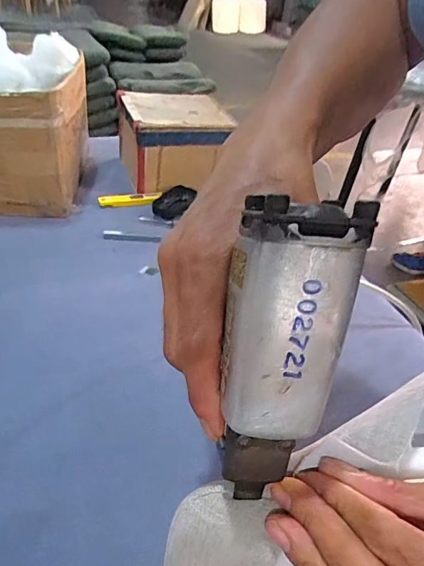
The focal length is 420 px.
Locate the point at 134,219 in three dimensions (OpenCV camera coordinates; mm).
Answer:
(-156, -106, 846)

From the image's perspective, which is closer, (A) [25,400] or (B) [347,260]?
(B) [347,260]

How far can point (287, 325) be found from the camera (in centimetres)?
15.8

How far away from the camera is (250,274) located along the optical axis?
0.524ft

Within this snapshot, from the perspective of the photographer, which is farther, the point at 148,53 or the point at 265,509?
the point at 148,53

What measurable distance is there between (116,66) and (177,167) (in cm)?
167.1

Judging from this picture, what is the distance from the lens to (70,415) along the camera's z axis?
1.451ft

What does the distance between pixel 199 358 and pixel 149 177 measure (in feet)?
2.51

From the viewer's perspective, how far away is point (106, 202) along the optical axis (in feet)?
2.87

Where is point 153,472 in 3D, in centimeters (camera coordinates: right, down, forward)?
(-6.0, 19.5, 39.2)

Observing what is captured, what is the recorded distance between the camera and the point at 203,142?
916 millimetres

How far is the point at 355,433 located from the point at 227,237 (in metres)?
0.12

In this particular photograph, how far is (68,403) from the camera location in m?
0.46

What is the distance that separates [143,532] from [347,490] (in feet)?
0.81

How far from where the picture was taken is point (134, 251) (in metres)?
0.76

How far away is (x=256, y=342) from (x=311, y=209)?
4.8cm

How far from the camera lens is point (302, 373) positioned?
6.42 inches

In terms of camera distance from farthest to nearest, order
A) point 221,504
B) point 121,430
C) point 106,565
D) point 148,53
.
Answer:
1. point 148,53
2. point 121,430
3. point 106,565
4. point 221,504

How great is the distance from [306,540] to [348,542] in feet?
0.07

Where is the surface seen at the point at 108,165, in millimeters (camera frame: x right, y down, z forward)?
(-249, -250, 1046)

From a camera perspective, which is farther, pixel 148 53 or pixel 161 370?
pixel 148 53

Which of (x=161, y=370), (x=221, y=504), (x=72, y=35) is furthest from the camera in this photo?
(x=72, y=35)

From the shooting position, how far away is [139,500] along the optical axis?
365mm
